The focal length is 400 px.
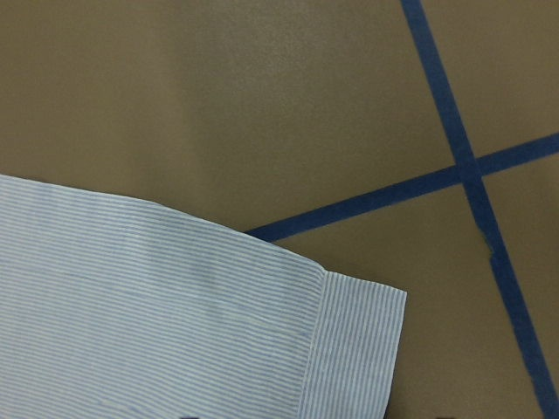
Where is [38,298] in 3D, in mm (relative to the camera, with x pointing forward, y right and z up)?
(241, -145, -54)

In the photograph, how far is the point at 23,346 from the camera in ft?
0.791

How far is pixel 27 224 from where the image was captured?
0.243m

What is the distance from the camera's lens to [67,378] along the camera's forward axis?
0.236m

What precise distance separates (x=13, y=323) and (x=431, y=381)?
0.243 metres

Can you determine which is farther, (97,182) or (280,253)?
(97,182)

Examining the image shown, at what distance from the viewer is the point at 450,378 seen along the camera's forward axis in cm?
20.9

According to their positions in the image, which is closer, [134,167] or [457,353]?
[457,353]

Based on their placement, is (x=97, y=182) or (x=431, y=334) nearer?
(x=431, y=334)

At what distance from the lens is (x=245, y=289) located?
22.0 cm

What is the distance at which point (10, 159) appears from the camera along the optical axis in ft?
0.819

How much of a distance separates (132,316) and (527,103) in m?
0.244

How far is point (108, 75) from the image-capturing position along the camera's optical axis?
0.243 m

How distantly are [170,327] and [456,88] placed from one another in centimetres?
20.4

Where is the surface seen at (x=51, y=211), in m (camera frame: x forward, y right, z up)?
(0.242, -0.138, -0.002)

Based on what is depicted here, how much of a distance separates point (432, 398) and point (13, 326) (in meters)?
0.244

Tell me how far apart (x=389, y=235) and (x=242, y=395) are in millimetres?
117

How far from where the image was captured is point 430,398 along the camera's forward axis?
8.29 inches

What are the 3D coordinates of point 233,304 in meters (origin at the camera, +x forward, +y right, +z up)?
(0.222, -0.026, -0.053)

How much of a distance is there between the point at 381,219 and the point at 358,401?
0.095 m

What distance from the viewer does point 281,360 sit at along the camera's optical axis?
0.216 meters
